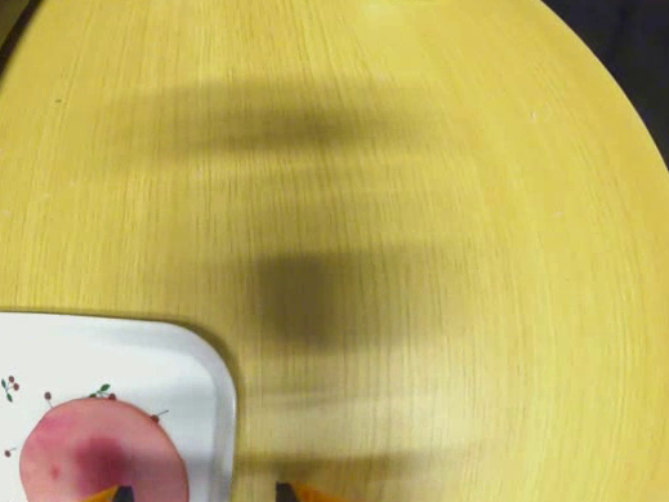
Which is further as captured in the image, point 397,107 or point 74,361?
point 397,107

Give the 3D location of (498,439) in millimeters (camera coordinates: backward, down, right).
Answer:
(-160, 87, 79)

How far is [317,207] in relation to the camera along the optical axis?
0.185m

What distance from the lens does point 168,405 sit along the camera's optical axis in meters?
0.149

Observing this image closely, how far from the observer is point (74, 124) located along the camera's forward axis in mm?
185

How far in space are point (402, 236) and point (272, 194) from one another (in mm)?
60

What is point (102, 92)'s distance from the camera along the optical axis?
0.192 meters

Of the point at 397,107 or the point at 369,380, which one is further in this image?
the point at 397,107

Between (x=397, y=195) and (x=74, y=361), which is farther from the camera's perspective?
(x=397, y=195)

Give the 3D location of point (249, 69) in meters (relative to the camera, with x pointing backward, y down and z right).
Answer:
(-0.204, -0.112, -0.037)

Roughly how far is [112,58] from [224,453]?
24.5cm

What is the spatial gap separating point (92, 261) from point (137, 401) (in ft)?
0.256

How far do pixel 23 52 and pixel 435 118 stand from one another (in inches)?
10.28

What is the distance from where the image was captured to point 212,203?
0.600 feet

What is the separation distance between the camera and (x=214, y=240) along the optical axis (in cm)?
17.8

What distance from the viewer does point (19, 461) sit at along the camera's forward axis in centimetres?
13.3

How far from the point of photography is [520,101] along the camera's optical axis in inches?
8.36

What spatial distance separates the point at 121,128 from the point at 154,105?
2.2 centimetres

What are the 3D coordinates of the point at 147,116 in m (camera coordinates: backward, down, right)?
(-0.192, -0.083, -0.088)

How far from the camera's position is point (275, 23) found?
0.707ft

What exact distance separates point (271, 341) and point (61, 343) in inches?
3.68
